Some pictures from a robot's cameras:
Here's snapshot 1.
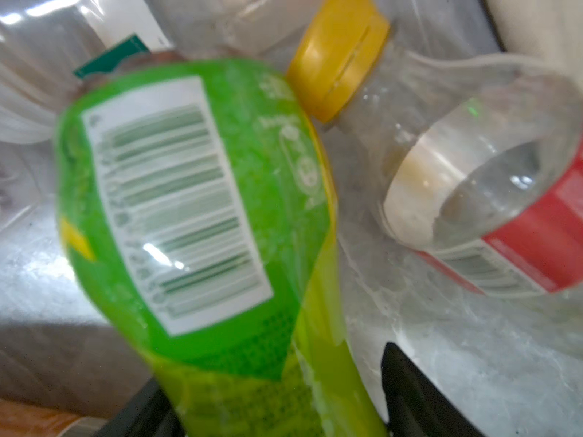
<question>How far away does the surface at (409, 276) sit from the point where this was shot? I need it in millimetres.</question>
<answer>about 127 millimeters</answer>
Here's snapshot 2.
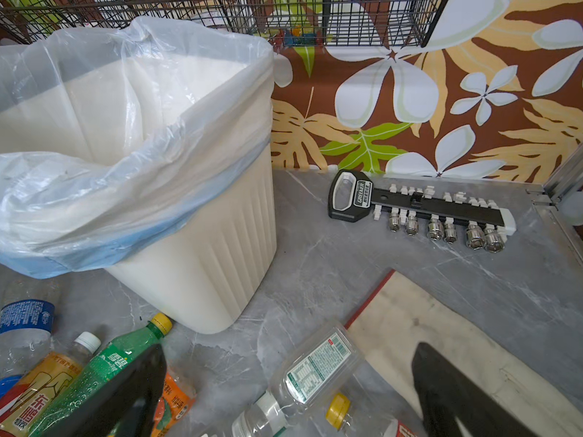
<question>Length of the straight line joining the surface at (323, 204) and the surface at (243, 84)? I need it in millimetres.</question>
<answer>about 344 millimeters</answer>
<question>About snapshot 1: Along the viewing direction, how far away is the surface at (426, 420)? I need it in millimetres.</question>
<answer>about 62 millimeters</answer>
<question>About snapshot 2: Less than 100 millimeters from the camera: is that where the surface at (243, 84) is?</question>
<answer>no</answer>
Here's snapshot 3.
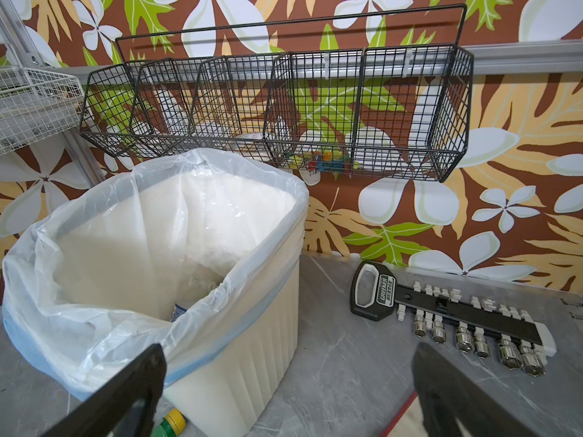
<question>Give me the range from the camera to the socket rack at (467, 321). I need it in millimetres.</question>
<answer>about 439 millimeters</answer>
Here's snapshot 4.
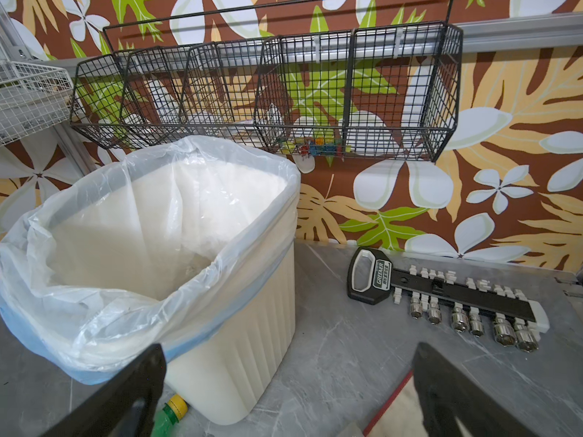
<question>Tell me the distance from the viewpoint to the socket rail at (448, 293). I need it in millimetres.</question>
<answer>about 461 millimeters</answer>
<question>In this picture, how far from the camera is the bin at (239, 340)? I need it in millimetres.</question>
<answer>about 247 millimeters</answer>
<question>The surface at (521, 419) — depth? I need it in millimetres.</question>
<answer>about 332 millimeters</answer>
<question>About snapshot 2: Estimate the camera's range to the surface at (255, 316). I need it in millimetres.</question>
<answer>about 373 millimeters</answer>
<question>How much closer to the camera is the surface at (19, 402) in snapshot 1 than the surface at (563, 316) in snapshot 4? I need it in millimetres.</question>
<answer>329 millimeters</answer>
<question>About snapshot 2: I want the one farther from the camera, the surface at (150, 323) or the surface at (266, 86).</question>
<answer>the surface at (150, 323)</answer>
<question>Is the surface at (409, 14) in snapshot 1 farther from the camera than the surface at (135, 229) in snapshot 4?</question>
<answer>no</answer>
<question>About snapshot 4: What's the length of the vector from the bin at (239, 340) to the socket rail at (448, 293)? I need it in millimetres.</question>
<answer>about 403 millimeters</answer>
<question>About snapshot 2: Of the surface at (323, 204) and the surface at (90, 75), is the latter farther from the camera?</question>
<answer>no</answer>
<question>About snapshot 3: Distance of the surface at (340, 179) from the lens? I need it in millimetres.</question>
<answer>about 511 millimeters</answer>
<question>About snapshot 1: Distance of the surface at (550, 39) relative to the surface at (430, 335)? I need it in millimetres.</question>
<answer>about 138 millimeters</answer>
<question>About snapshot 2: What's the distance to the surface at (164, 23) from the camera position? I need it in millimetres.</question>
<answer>about 275 millimeters</answer>
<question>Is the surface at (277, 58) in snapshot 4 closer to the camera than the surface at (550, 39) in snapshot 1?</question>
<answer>no</answer>
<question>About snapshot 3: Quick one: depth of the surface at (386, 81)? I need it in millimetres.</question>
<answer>about 390 millimeters</answer>
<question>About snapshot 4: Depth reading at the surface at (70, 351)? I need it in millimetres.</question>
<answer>about 144 millimeters</answer>
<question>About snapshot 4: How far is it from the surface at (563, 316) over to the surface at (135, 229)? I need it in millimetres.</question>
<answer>about 704 millimeters</answer>
